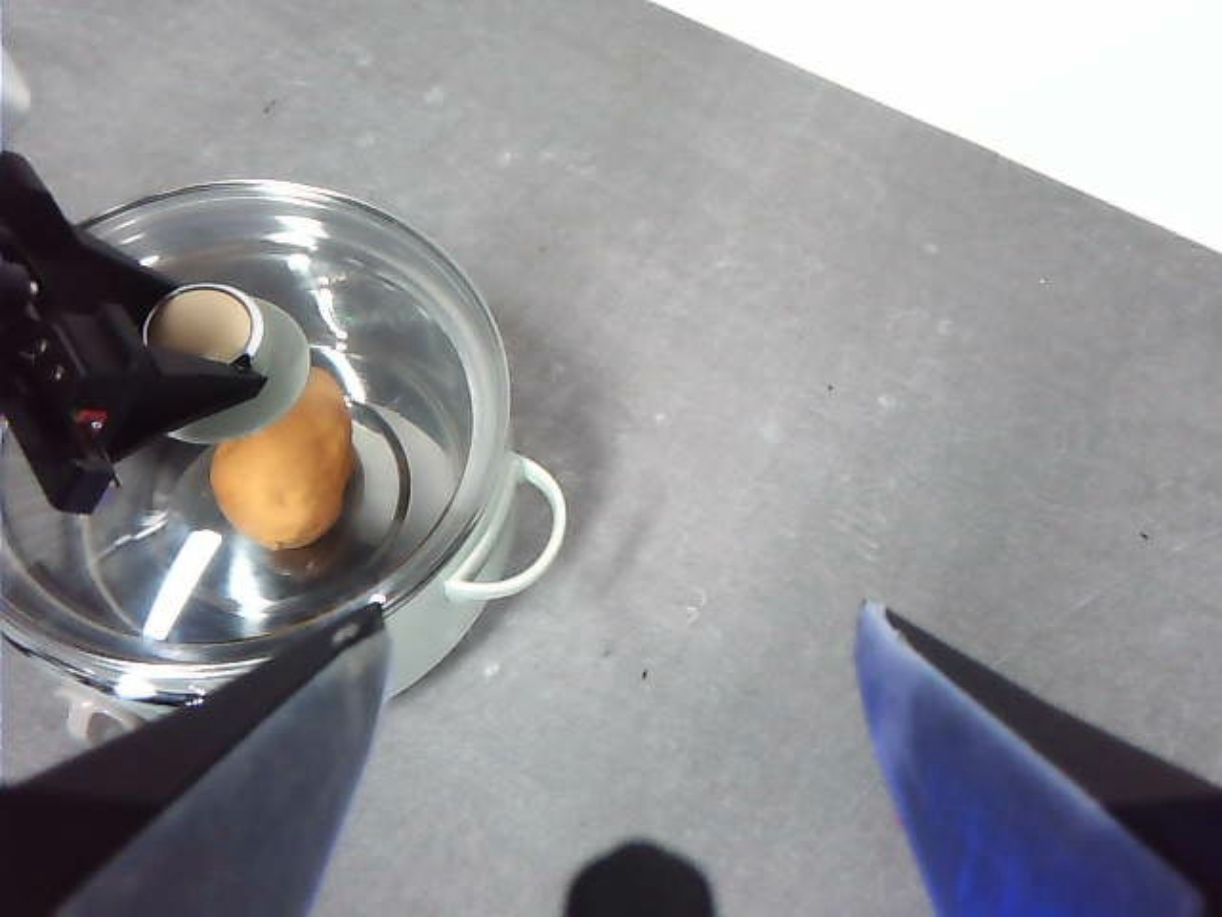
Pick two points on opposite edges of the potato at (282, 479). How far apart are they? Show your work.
Real span ≈ 7.2 cm
Opposite edges: (231, 522), (351, 424)
Apparent span = √((351 − 231)² + (522 − 424)²) = 155 px
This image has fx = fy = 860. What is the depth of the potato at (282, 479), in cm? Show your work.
Distance = focal length × real span ÷ apparent span = 860 × 7.2 ÷ 155 = 39.9 cm
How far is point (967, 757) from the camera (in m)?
0.098
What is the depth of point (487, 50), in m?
0.694
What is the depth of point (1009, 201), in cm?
68.8
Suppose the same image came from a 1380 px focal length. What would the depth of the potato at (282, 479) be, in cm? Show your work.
Distance = focal length × real span ÷ apparent span = 1380 × 7.2 ÷ 155 = 64.1 cm
